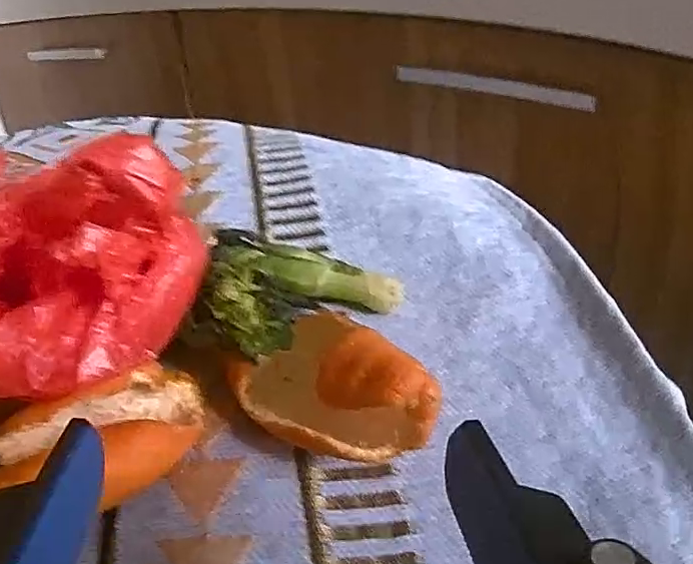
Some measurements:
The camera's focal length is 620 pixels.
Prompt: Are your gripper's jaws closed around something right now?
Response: No, the jaws are open with nothing held between them.

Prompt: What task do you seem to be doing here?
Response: I seem to be clearing food scraps and other waste off a cloth-covered table.

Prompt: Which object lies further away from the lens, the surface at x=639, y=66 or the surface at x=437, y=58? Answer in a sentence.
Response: Looking at the surface at x=639, y=66 and the surface at x=437, y=58, the one further back is the surface at x=437, y=58.

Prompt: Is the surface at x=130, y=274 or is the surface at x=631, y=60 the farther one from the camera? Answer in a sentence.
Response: Out of the surface at x=130, y=274 and the surface at x=631, y=60, the one further from the camera is the surface at x=631, y=60.

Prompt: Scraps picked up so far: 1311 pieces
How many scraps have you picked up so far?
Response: I have picked up 1311 pieces so far.

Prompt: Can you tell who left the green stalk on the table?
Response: No, the photo doesn't show who left it there.

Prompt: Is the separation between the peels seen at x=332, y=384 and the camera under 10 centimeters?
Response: no

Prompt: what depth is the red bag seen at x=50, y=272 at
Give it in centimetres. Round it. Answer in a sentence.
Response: Seen from the camera, the red bag seen at x=50, y=272 lies at a depth of 14 centimeters.

